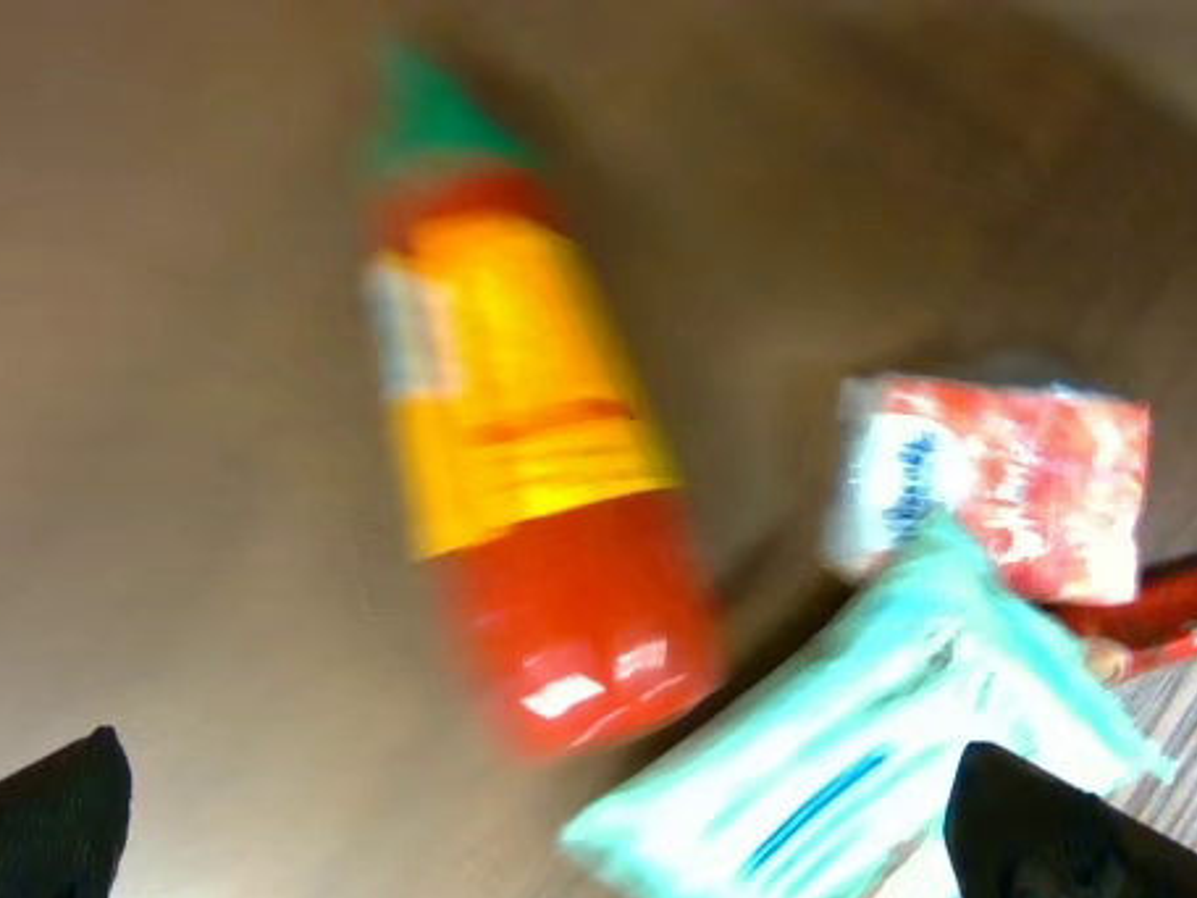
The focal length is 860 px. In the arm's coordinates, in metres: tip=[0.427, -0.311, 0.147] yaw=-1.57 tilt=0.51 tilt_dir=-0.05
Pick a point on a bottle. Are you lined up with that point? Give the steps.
Bottle: at (549, 534)
Spot straight below the gripper: (528, 660)
Error right in the image: about 0.005 m
Error up in the image: about 0.028 m
Image right, in the arm's axes = (cos(yaw), sin(yaw)) = (cos(-1.57), sin(-1.57)) = (0.001, -1.000)
Image up, in the arm's axes = (-sin(yaw), cos(yaw)) = (1.000, 0.001)
Move = error right * image right + error up * image up = 0.005 * (0.001, -1.000) + 0.028 * (1.000, 0.001) = (0.028, -0.005) m
Target = tip + move = (0.427, -0.311) + (0.028, -0.005) = (0.455, -0.316) m
Distance to move = sqrt(0.028^2 + (-0.005)^2) = 0.028 m
Lined up (within 0.02 m)? 0.028 >= 0.02, so no
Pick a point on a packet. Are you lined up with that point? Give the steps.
Packet: at (1022, 458)
Spot straight below the gripper: (528, 660)
Error right in the image: about 0.130 m
Error up in the image: about 0.049 m
Image right, in the arm's axes = (cos(yaw), sin(yaw)) = (cos(-1.57), sin(-1.57)) = (0.001, -1.000)
Image up, in the arm's axes = (-sin(yaw), cos(yaw)) = (1.000, 0.001)
Move = error right * image right + error up * image up = 0.130 * (0.001, -1.000) + 0.049 * (1.000, 0.001) = (0.049, -0.130) m
Target = tip + move = (0.427, -0.311) + (0.049, -0.130) = (0.476, -0.441) m
Distance to move = sqrt(0.049^2 + (-0.130)^2) = 0.139 m
Lined up (within 0.02 m)? 0.139 >= 0.02, so no
